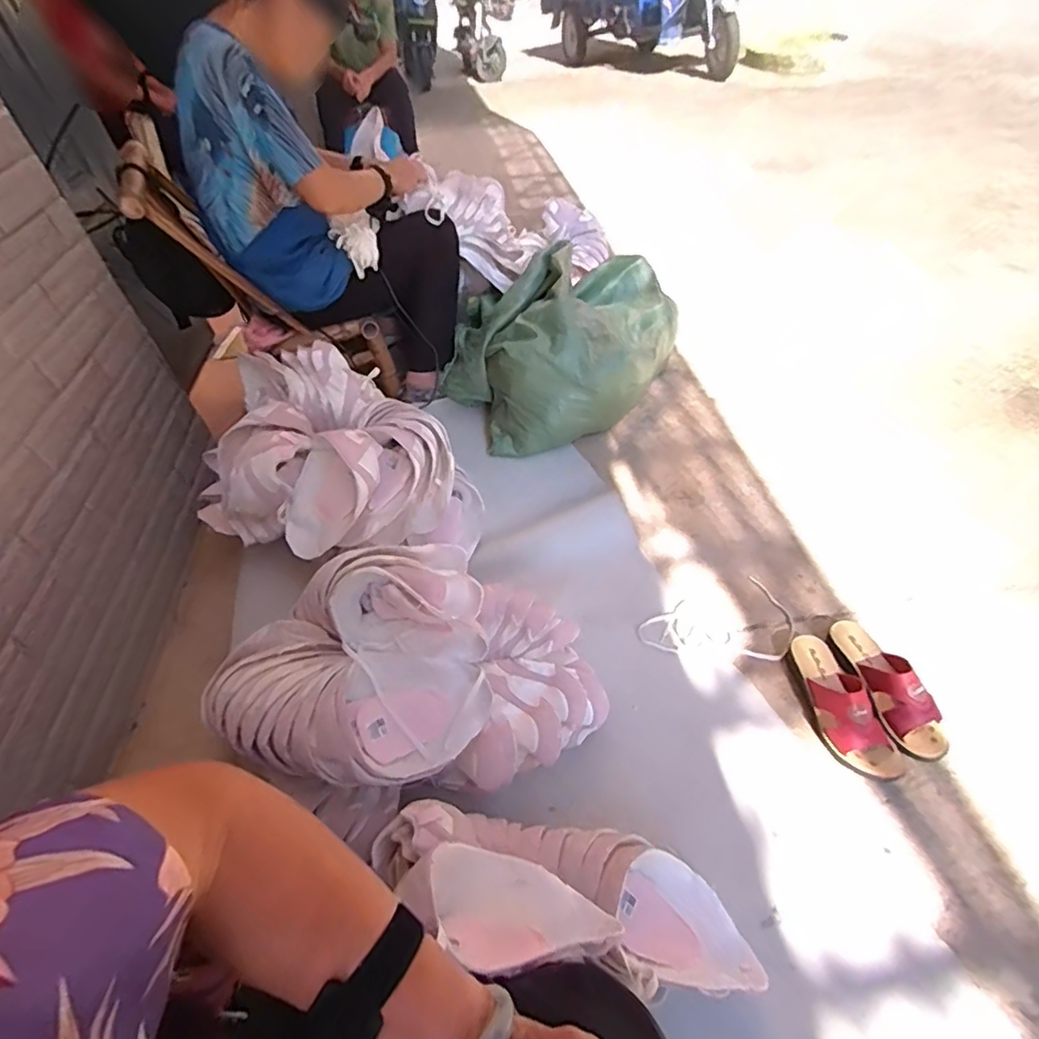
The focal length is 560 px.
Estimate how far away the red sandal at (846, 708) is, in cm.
84.4
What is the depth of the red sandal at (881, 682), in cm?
86.5
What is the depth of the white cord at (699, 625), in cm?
100.7
